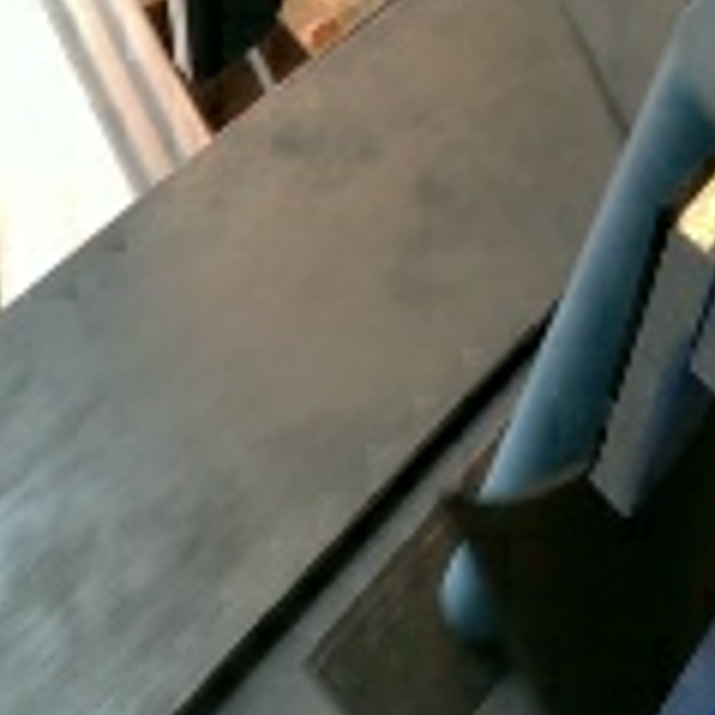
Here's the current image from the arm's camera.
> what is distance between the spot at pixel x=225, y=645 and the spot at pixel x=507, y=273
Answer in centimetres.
The spot at pixel x=225, y=645 and the spot at pixel x=507, y=273 sit about 20.1 centimetres from each other.
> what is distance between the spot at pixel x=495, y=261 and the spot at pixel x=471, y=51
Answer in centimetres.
The spot at pixel x=495, y=261 and the spot at pixel x=471, y=51 sit about 13.6 centimetres from each other.
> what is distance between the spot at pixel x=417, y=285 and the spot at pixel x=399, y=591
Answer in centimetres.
The spot at pixel x=417, y=285 and the spot at pixel x=399, y=591 sit about 22.4 centimetres from each other.
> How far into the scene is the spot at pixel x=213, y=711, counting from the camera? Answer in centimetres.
From where the picture was taken, the spot at pixel x=213, y=711 is about 36.4 centimetres away.
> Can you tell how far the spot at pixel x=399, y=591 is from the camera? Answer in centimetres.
The distance from the camera to the spot at pixel x=399, y=591 is 25.8 centimetres.
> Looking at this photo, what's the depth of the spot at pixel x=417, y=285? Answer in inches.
Relative to the camera, the spot at pixel x=417, y=285 sits at a depth of 18.4 inches.
